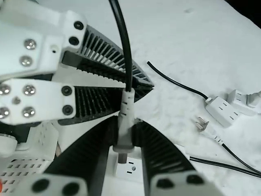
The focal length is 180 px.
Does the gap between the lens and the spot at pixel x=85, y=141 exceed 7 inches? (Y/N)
N

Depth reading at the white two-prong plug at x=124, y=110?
about 4.7 inches

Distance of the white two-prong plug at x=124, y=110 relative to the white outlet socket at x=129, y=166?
about 5.8 inches

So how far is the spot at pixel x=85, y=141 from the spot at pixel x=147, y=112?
about 8.1 inches

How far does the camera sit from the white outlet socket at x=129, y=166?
about 9.5 inches

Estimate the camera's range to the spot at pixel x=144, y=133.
about 4.6 inches

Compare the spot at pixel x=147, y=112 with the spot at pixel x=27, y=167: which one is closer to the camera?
the spot at pixel x=27, y=167

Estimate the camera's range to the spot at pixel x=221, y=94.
about 13.0 inches

